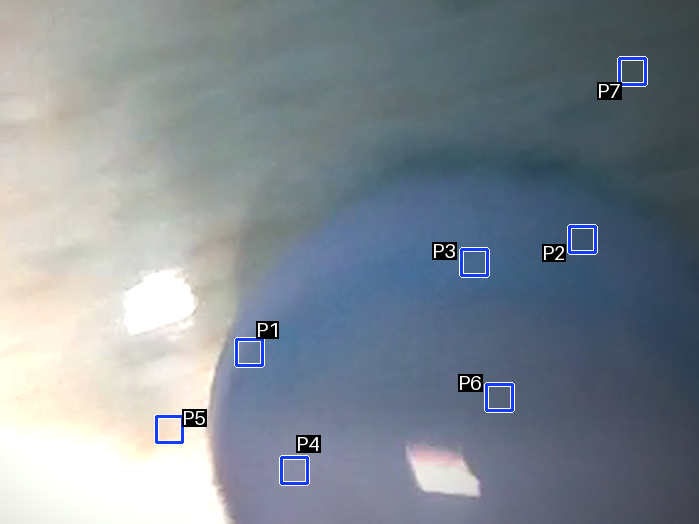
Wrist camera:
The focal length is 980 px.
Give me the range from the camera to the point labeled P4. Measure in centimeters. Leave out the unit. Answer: 8.7
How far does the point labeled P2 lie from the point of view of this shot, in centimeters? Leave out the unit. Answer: 7.9
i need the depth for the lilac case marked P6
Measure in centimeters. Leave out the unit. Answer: 8.0
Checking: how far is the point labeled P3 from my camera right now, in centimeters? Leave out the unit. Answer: 7.9
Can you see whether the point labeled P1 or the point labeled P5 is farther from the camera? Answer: point labeled P5
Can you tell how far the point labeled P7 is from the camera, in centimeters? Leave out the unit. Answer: 7.8
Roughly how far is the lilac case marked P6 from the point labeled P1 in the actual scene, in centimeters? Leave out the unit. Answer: 2.3
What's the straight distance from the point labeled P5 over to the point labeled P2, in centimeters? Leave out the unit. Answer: 5.2
